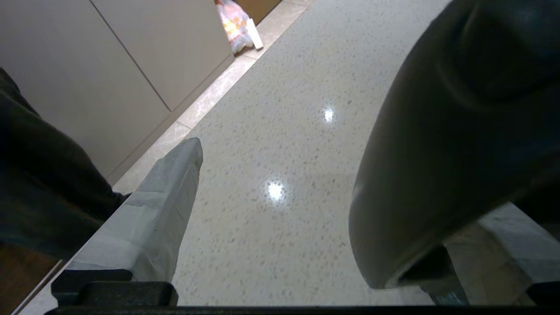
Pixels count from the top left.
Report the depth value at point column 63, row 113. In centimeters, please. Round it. 110 centimeters or so.
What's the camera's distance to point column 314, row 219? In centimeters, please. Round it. Roughly 26 centimeters.
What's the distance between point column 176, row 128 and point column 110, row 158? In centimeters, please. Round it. 36 centimeters or so.
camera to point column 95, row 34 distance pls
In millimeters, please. The depth is 1091 millimeters.
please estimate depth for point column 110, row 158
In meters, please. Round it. Looks like 1.33 meters.
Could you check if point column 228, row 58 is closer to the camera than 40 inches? no
